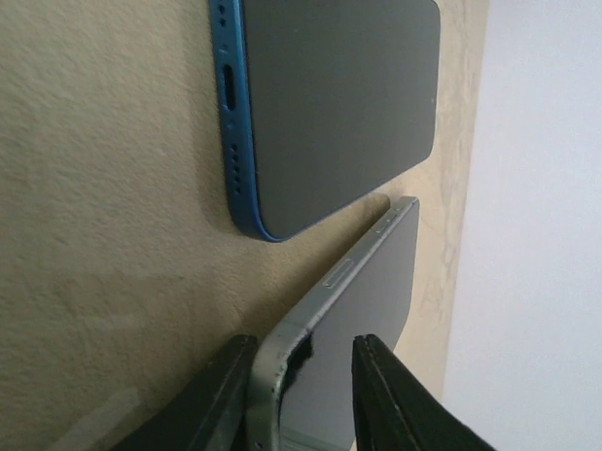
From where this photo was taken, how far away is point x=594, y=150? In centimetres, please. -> 35.5 cm from the camera.
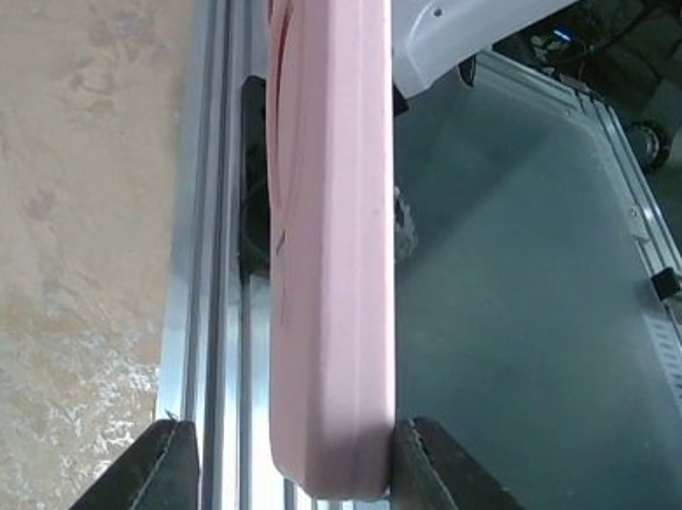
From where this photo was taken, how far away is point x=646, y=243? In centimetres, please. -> 82.9 cm from the camera.
